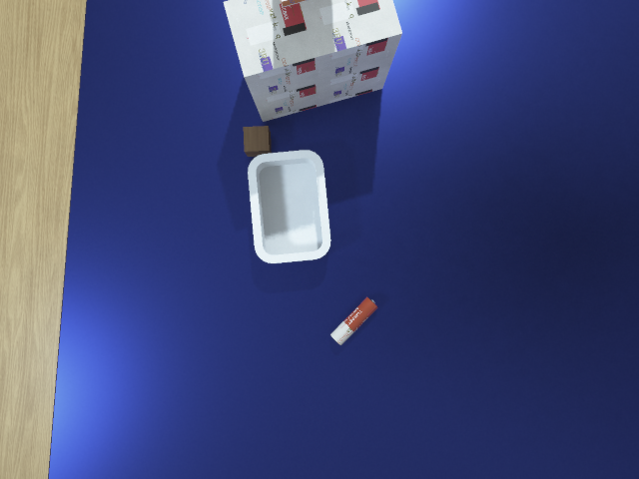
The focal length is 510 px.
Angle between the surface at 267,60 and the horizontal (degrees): 0 deg
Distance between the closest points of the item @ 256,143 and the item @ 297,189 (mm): 4 mm
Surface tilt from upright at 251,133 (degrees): 90 deg
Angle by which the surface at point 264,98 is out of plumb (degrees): 0 deg
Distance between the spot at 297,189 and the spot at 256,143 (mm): 57 mm
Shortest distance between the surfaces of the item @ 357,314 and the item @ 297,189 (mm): 56 mm
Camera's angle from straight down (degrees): 2 deg
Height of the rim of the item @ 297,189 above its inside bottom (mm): 23 mm
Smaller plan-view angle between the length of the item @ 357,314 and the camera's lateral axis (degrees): 45 deg
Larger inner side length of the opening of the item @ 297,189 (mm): 85 mm
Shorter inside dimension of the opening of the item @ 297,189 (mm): 54 mm
